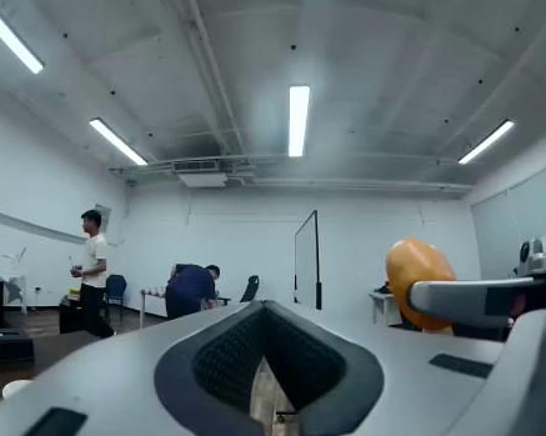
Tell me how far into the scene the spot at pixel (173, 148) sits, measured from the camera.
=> ~141.0 inches
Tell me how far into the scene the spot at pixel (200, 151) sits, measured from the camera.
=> ~148.1 inches
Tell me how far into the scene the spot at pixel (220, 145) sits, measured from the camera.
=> ~132.7 inches
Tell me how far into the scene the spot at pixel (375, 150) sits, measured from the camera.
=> ~155.3 inches
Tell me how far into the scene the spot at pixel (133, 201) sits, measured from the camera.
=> ~163.8 inches
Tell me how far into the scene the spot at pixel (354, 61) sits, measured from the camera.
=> ~79.3 inches
